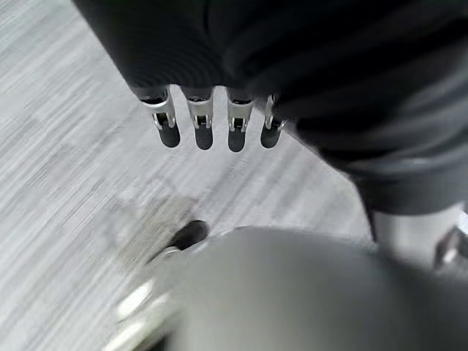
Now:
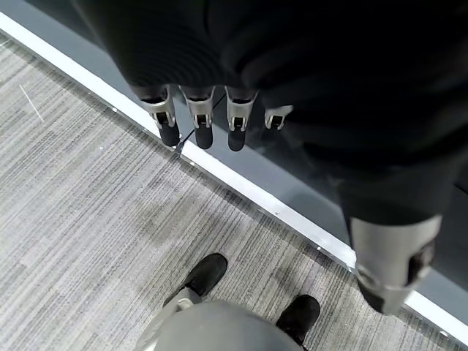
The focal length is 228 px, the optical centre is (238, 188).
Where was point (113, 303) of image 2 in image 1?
[119, 156]
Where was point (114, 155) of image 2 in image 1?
hidden
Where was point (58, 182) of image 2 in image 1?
[64, 52]
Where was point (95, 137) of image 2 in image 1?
hidden
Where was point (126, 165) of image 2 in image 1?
hidden
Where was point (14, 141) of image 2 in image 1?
[23, 13]
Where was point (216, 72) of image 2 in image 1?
on the gripper
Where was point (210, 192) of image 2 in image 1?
hidden
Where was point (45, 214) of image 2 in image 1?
[54, 78]
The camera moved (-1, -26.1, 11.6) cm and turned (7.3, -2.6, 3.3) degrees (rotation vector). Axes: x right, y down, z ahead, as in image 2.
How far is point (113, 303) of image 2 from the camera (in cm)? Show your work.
In image 1: (119, 156)
Lens distortion: small
With the camera's turn undone = (119, 156) rotated by (-7.3, 2.6, -3.3) degrees = (132, 192)
Parallax in y = 192 - 303 = -111 px
Pixels from centre = 192 - 188 = 4 px
Depth = (focal length * move down - pixels from centre * move ahead) / parallax = (228 * (-26.1) - 4 * 11.6) / (-111) = (-5950.8 - 46.4) / (-111) = -5997.2 / (-111) = 54.0 cm
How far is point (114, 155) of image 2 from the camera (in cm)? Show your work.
In image 1: hidden, so can't triangulate
Depth by eye ~ 64.9 cm
